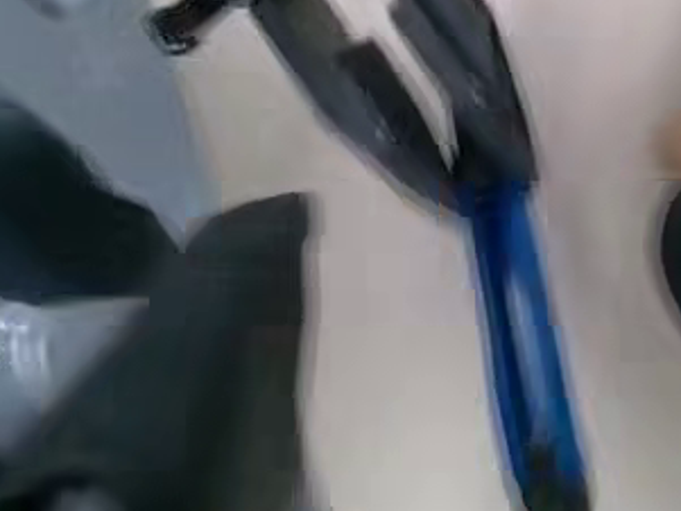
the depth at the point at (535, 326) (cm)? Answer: approx. 16.6 cm
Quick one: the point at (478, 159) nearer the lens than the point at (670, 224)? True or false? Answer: false
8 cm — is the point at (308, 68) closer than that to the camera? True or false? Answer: false
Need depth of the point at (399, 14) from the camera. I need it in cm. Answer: approx. 18.6 cm
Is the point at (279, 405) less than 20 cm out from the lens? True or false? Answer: true
